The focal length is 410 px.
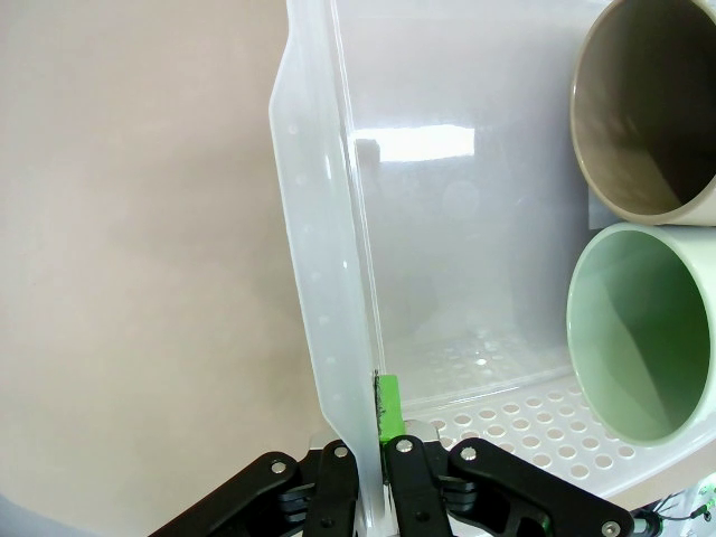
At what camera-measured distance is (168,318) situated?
192 mm

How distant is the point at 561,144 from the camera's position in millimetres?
169

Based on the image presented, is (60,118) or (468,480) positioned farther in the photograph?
(60,118)

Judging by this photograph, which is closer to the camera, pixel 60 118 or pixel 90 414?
pixel 60 118

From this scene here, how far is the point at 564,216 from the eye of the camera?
0.179 meters

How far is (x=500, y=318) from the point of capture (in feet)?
0.629

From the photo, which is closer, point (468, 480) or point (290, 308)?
point (468, 480)

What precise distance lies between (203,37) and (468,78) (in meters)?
0.123

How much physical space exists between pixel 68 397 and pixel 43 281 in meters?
0.080

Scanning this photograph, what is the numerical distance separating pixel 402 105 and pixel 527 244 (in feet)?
0.283

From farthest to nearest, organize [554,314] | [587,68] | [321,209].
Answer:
[554,314]
[587,68]
[321,209]

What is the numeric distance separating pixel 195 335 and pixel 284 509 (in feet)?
0.415

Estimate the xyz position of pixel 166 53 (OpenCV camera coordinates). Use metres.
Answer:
(-0.090, -0.105, 0.157)

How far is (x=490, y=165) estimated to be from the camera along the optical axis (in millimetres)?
172

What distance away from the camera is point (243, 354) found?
197 mm

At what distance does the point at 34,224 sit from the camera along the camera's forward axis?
0.588ft

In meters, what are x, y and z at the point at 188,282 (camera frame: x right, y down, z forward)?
(-0.083, 0.004, 0.187)

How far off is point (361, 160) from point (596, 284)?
0.400ft

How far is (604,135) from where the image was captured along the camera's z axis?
15.9 centimetres

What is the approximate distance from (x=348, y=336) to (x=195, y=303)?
12.7cm

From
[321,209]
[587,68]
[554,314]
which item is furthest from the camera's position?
[554,314]

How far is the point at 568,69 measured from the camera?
159 mm

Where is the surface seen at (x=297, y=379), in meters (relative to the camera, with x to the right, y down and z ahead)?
(-0.031, 0.054, 0.200)
